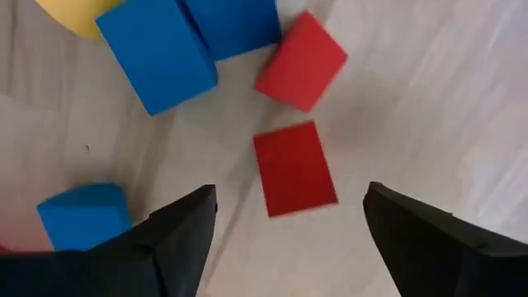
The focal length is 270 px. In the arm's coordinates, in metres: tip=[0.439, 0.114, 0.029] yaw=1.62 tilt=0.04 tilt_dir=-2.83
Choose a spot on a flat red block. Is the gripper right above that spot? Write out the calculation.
Flat red block: pixel (294, 168)
Spot straight below the gripper: (287, 186)
Error right in the image ~ 0.003 m
Error up in the image ~ 0.006 m
Image right, in the arm's axes = (cos(yaw), sin(yaw)) = (cos(1.62), sin(1.62)) = (-0.049, 0.999)
Image up, in the arm's axes = (-sin(yaw), cos(yaw)) = (-0.999, -0.049)
Move = error right * image right + error up * image up = 0.003 * (-0.049, 0.999) + 0.006 * (-0.999, -0.049) = (-0.006, 0.003) m
New position = tip + move = (0.439, 0.114) + (-0.006, 0.003) = (0.433, 0.117) m
Length of the move = sqrt((-0.006)**2 + 0.003**2) = 0.007 m
Lined up (within 0.02 m)? 0.007 < 0.02, so yes
